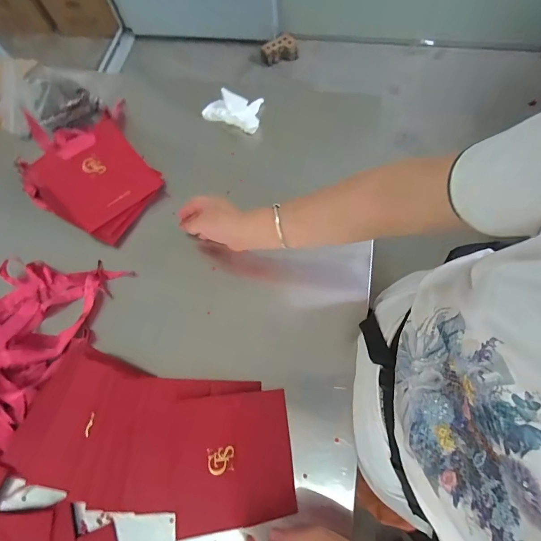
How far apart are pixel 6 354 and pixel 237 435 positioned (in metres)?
0.324

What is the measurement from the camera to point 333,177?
2.575ft

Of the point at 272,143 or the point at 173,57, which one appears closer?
the point at 272,143

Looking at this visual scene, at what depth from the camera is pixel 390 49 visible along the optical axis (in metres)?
1.822

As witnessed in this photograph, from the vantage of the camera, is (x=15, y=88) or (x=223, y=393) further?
(x=15, y=88)

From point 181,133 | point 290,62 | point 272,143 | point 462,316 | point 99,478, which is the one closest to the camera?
point 462,316

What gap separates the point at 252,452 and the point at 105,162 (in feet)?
1.606

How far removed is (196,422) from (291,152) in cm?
56.9

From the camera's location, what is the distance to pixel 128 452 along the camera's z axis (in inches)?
15.57

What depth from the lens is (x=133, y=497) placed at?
1.229 feet

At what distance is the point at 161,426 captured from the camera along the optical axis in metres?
0.404

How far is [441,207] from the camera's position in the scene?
34.9 cm

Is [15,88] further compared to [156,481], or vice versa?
[15,88]

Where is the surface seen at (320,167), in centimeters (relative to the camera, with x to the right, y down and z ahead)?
(11.2, -23.1, 76.7)

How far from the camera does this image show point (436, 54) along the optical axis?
1851mm

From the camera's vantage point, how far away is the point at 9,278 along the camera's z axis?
1.701 ft

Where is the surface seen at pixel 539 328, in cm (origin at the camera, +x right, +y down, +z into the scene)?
(15.4, 3.3, 19.5)

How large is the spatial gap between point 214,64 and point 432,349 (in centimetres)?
195.6

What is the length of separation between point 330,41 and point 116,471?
2088 millimetres

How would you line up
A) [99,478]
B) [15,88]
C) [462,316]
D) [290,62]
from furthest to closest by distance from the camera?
[290,62]
[15,88]
[99,478]
[462,316]

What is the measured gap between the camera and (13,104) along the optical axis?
555 mm

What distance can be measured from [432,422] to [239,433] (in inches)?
8.95

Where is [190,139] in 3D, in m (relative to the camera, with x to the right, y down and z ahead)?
(-0.191, -0.314, 0.816)
